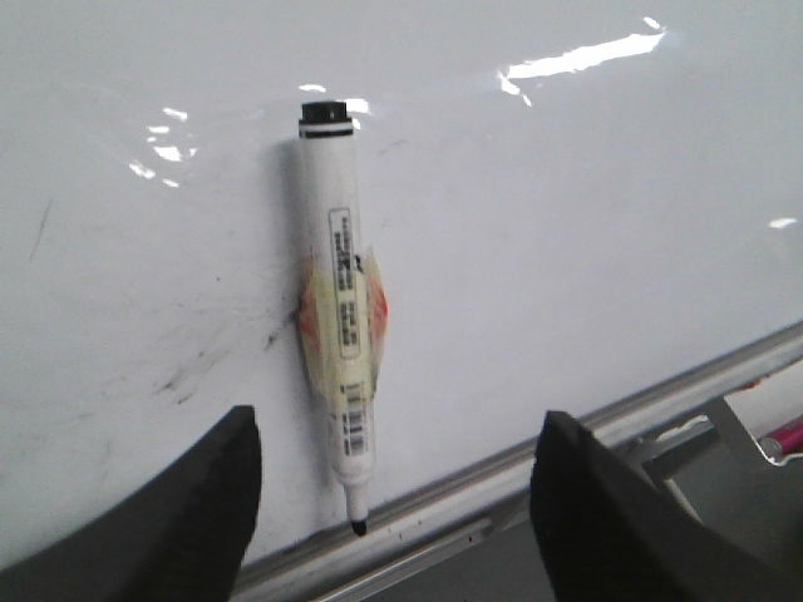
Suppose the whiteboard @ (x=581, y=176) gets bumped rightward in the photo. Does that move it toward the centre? no
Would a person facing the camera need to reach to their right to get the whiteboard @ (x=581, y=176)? no
